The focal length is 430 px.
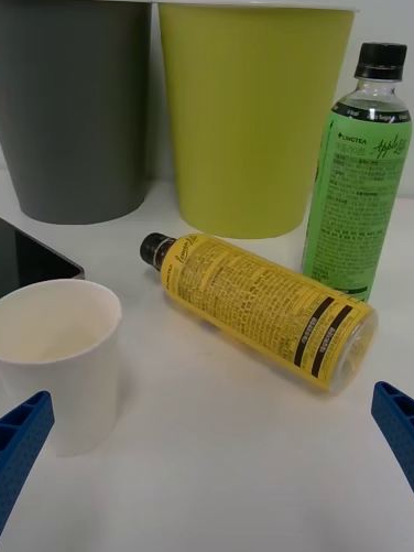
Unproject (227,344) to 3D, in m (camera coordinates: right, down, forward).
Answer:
(0.016, 0.053, 0.336)

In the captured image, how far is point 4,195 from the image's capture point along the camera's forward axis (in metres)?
0.574

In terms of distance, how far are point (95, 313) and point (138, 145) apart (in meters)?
0.309

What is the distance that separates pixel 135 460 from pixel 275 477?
80 millimetres

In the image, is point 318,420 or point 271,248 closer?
point 318,420

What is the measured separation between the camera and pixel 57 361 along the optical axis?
20.1cm

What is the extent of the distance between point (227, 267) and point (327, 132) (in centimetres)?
12.2

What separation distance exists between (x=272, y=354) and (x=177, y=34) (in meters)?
0.301

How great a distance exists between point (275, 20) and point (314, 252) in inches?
7.73

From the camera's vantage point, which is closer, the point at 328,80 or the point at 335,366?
the point at 335,366

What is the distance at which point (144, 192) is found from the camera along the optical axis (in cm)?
57.4

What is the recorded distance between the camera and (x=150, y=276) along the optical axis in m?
0.417

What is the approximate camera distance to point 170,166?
61.5cm

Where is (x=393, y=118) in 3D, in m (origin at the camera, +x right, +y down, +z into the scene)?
(0.126, -0.106, 0.287)

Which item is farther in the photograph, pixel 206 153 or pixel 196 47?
pixel 206 153

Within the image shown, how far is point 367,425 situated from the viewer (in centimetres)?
27.2

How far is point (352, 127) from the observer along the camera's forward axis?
0.960ft

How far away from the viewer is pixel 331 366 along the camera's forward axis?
0.865ft

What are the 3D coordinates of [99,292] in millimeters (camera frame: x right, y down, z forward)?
(-62, 10, 250)

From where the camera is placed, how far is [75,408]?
0.733 ft

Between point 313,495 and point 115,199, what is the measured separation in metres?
0.385

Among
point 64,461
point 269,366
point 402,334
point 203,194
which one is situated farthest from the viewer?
point 203,194

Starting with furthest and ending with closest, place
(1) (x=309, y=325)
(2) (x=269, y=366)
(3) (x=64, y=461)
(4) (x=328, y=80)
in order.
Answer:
1. (4) (x=328, y=80)
2. (2) (x=269, y=366)
3. (1) (x=309, y=325)
4. (3) (x=64, y=461)
